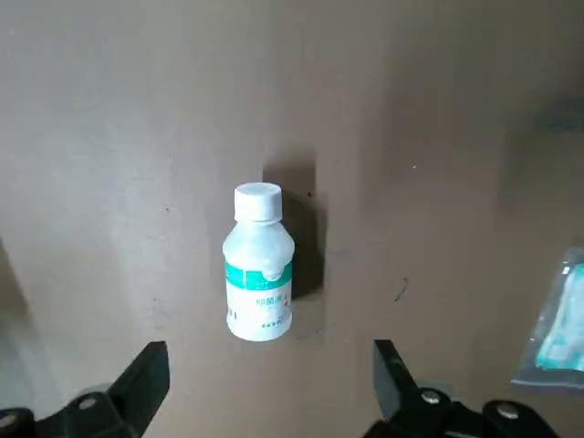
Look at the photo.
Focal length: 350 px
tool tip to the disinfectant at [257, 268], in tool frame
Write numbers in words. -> Thirteen millimetres to the left, then eighteen millimetres up, then sixty-three millimetres forward
